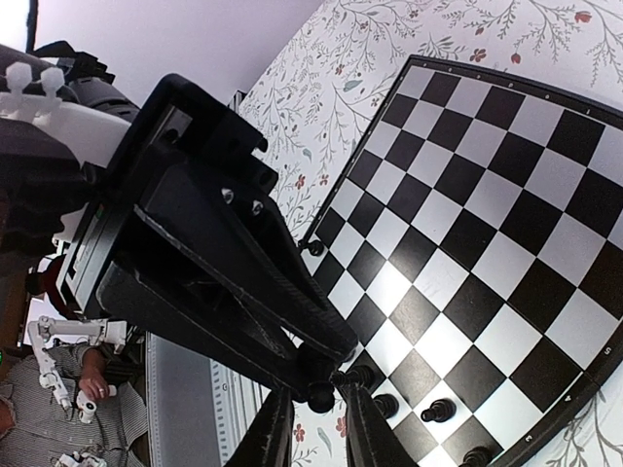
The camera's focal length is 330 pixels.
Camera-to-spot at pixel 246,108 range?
24.8 inches
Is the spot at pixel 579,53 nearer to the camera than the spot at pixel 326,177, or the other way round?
the spot at pixel 579,53
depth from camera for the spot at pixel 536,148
6.9 inches
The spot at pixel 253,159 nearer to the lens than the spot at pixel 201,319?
no
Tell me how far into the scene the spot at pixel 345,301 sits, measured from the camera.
10.7 inches
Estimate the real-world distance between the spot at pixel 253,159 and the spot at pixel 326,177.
9.2 inches
